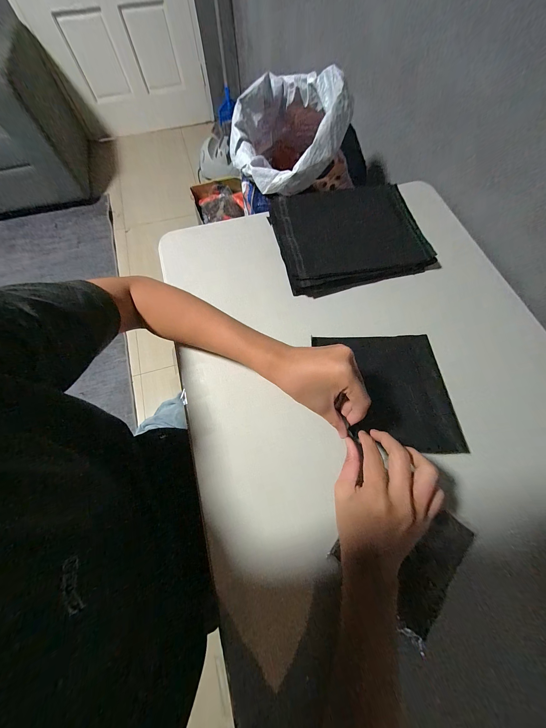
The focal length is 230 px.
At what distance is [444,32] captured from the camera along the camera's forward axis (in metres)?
0.492

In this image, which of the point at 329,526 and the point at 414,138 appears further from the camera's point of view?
the point at 414,138

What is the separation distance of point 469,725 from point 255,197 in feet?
2.840

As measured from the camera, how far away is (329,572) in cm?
27.1

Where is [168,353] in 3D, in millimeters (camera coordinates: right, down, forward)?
(-508, -53, 1142)

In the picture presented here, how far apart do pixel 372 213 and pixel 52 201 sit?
1.992m

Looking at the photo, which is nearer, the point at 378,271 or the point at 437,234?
the point at 378,271

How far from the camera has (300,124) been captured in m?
0.567

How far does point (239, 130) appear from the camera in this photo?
0.474 meters

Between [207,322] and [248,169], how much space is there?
376 millimetres

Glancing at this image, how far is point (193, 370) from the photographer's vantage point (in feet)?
1.169

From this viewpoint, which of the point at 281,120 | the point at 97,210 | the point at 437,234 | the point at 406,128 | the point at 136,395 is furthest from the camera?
the point at 97,210

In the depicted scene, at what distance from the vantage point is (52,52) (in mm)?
1411

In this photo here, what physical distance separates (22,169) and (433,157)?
1959 mm

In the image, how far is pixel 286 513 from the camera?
29.1 cm

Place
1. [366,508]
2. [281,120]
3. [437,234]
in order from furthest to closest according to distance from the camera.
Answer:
[281,120] > [437,234] > [366,508]

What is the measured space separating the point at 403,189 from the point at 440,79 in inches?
11.23

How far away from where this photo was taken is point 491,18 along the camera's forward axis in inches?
17.29

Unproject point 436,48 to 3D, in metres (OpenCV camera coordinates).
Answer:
(0.357, -0.691, 0.512)

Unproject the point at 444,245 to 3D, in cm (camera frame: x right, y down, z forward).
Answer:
(32.7, -22.5, 44.6)

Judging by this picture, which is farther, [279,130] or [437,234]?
[279,130]

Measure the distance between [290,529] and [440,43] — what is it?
0.978m

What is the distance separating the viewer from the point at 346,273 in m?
0.397
